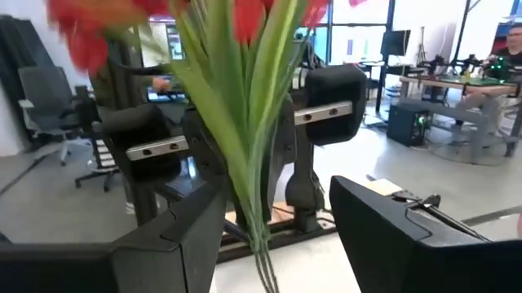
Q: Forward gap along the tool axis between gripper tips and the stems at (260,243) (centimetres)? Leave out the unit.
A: 1.6
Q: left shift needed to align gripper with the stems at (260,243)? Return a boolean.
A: true
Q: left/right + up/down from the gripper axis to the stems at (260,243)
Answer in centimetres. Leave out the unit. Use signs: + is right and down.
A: [-1.0, 4.1]
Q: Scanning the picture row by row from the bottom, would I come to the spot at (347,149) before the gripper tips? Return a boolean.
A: false
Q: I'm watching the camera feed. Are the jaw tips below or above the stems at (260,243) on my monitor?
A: above
